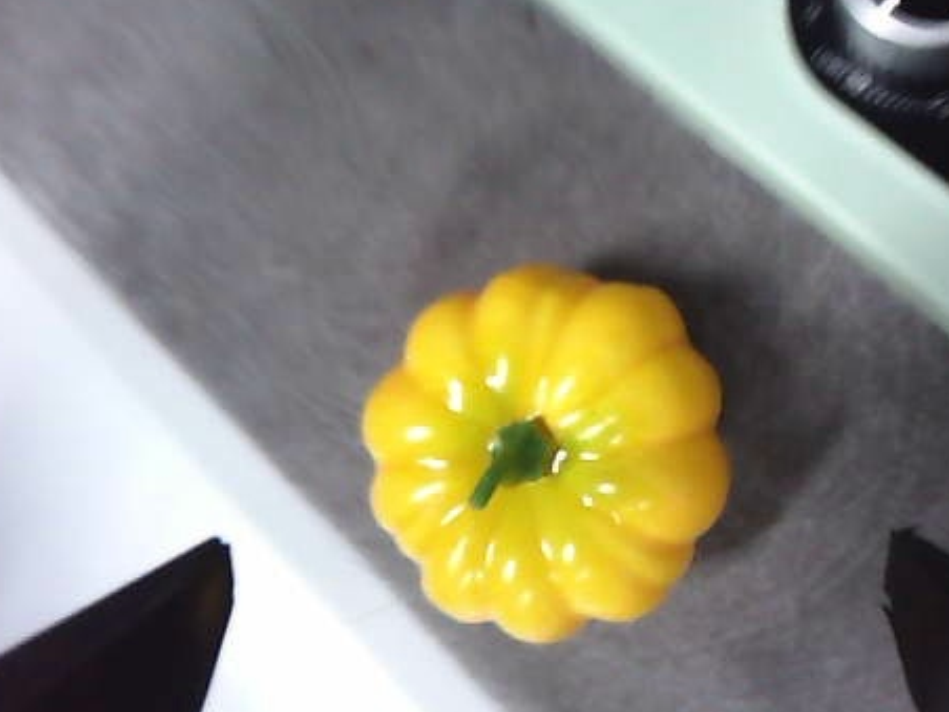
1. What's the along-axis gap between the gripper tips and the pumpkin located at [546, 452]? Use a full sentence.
The forward distance from the fingertips along the gripper's pointing direction to the pumpkin located at [546, 452] is 0.068 m.
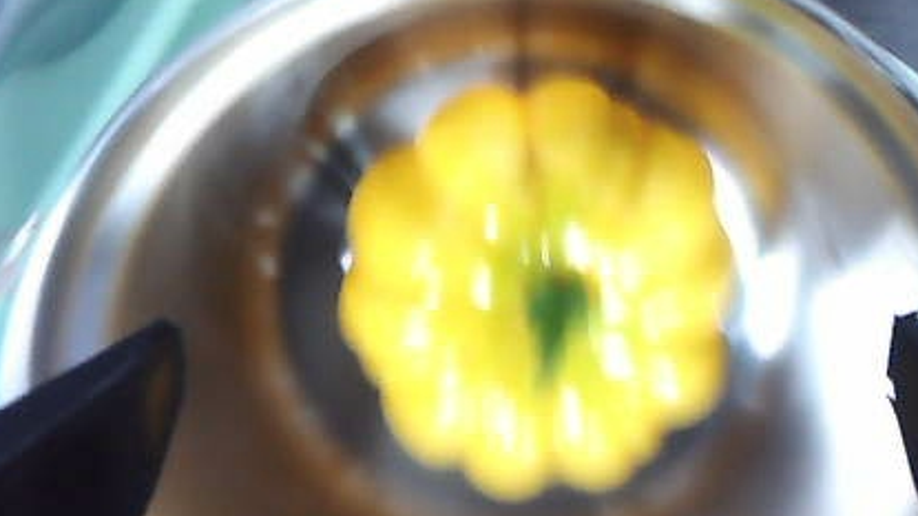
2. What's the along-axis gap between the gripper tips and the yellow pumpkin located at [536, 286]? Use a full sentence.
The forward distance from the fingertips along the gripper's pointing direction to the yellow pumpkin located at [536, 286] is 0.056 m.
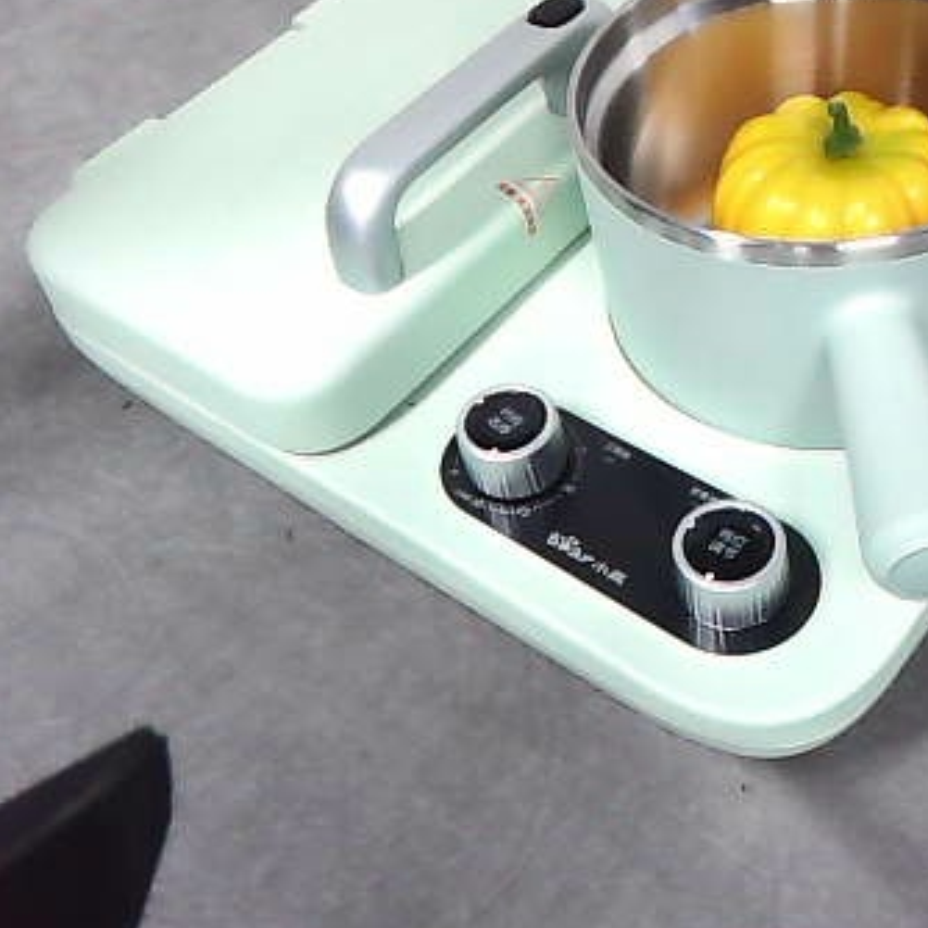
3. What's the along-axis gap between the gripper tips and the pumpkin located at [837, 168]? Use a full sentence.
The forward distance from the fingertips along the gripper's pointing direction to the pumpkin located at [837, 168] is 0.302 m.
